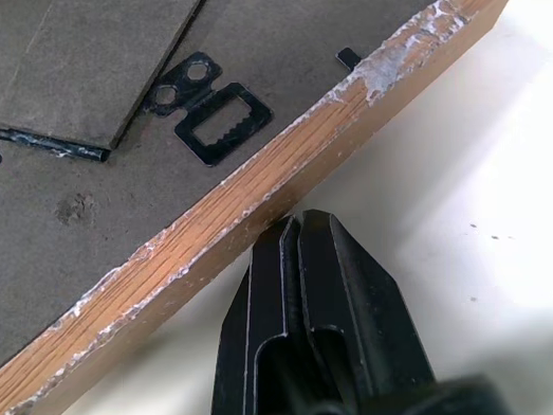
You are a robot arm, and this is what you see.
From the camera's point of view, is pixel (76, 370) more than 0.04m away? Yes
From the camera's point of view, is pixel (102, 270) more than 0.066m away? Yes
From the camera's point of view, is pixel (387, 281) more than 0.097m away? No
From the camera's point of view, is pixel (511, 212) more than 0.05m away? Yes
